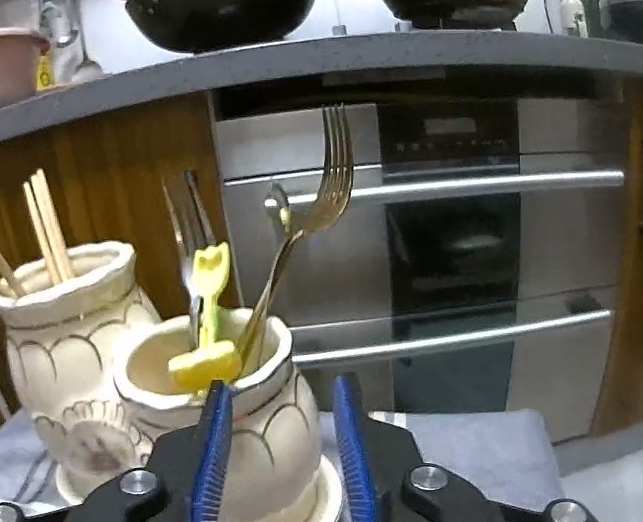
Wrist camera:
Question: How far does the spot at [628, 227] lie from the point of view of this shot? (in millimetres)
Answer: 611mm

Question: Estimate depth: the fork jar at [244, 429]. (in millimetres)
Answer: 172mm

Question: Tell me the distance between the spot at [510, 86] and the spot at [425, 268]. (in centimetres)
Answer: 27.7cm

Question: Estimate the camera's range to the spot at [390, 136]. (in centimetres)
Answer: 56.4cm

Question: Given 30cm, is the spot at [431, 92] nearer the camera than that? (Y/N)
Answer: N

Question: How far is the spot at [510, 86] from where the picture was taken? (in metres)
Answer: 0.566m

